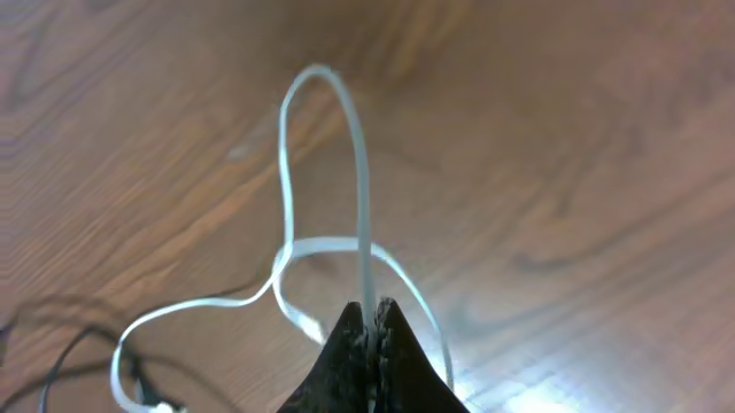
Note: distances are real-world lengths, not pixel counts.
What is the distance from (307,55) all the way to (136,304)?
286mm

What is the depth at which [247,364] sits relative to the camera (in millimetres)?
338

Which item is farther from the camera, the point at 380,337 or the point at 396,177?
the point at 396,177

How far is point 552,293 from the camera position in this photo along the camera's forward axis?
30.3cm

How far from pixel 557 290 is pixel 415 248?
0.394 feet

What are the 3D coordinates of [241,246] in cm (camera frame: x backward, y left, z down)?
(-34.1, 11.2, 3.8)

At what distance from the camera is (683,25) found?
0.962 feet

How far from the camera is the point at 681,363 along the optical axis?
0.289 m

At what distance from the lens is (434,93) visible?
320 mm

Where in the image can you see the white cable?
[362,196]

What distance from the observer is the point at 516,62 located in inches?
12.24

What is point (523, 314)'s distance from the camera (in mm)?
306

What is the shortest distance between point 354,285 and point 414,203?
88 mm

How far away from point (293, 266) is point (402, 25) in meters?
0.234

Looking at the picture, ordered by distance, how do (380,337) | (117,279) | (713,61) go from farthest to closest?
(117,279) → (713,61) → (380,337)

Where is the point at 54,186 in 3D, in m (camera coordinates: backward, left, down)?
(-0.371, 0.311, -0.018)

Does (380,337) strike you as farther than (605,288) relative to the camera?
No

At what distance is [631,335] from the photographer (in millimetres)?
294
